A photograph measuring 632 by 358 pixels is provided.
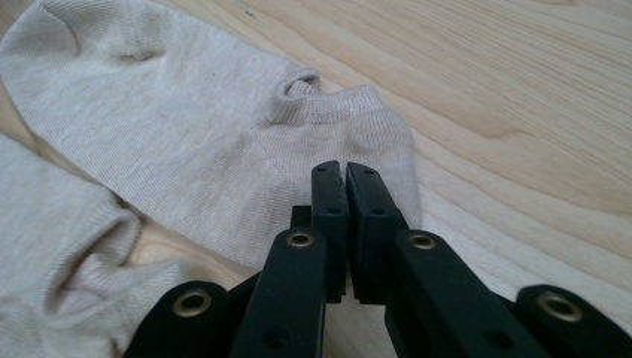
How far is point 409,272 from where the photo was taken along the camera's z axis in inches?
2.48

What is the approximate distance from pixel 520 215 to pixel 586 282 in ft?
0.09

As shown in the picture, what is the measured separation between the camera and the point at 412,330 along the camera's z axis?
0.209 ft

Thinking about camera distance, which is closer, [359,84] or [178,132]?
[178,132]

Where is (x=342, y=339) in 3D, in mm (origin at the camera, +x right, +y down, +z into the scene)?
(8, 47, 95)

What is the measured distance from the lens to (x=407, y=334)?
0.07 metres

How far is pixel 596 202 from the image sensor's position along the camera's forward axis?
0.12m

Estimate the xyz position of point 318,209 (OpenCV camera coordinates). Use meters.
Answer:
(0.001, 0.007, 0.075)

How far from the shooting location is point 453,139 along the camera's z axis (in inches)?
5.04

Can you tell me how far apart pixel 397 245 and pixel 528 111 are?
10.6cm

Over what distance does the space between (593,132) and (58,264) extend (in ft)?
0.63

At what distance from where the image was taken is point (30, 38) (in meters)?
0.13

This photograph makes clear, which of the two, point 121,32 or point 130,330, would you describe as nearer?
point 130,330

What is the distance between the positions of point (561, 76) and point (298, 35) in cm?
12.1

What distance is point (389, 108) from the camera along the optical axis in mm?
135

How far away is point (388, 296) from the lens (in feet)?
0.25

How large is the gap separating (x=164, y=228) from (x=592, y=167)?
15.4 cm

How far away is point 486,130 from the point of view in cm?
13.0

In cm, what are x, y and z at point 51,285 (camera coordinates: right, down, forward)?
(-7.1, 2.9, 8.7)

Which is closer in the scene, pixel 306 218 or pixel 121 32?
pixel 306 218

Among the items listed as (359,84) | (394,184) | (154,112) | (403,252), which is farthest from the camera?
(359,84)

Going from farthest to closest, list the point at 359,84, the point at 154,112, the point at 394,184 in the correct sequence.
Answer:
1. the point at 359,84
2. the point at 154,112
3. the point at 394,184

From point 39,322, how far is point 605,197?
18.3cm
